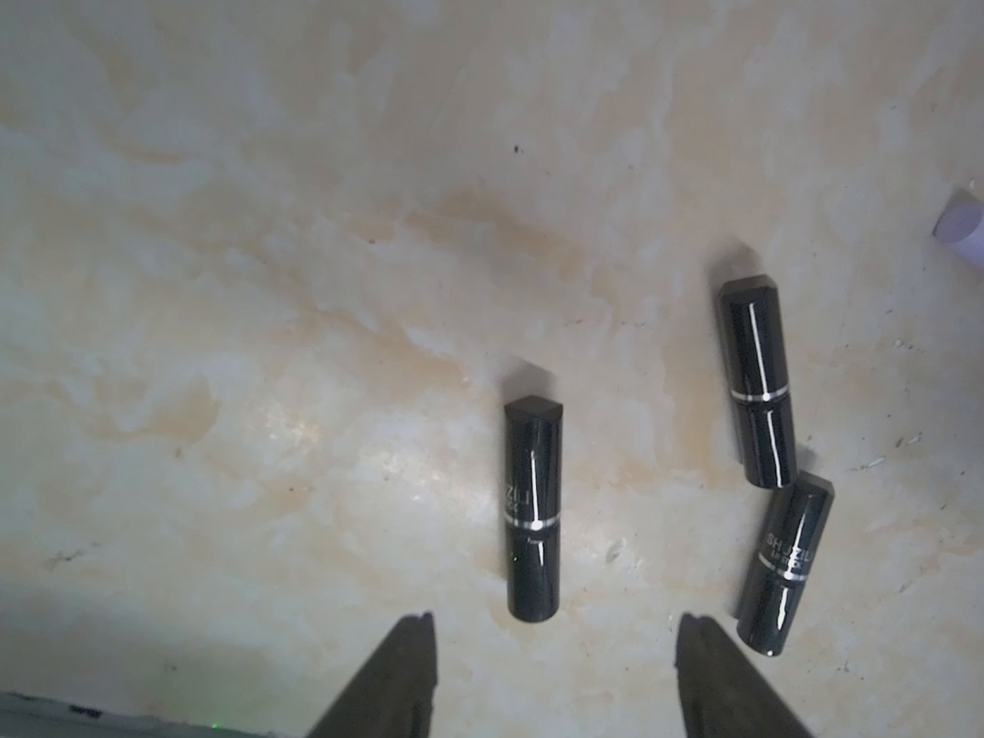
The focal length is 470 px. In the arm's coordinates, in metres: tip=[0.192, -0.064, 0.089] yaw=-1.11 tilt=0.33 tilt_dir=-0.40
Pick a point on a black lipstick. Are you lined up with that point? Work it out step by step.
Black lipstick: at (533, 414)
Going straight down, the gripper lands at: (488, 456)
Error right in the image ≈ 0.013 m
Error up in the image ≈ 0.018 m
Image right, in the arm's axes = (cos(yaw), sin(yaw)) = (cos(-1.11), sin(-1.11)) = (0.445, -0.896)
Image up, in the arm's axes = (-sin(yaw), cos(yaw)) = (0.896, 0.445)
Move = error right * image right + error up * image up = 0.013 * (0.445, -0.896) + 0.018 * (0.896, 0.445) = (0.022, -0.004) m
Target = tip + move = (0.192, -0.064) + (0.022, -0.004) = (0.214, -0.068) m
Distance to move = sqrt(0.022^2 + (-0.004)^2) = 0.022 m
Lined up (within 0.02 m)? 0.022 >= 0.02, so no
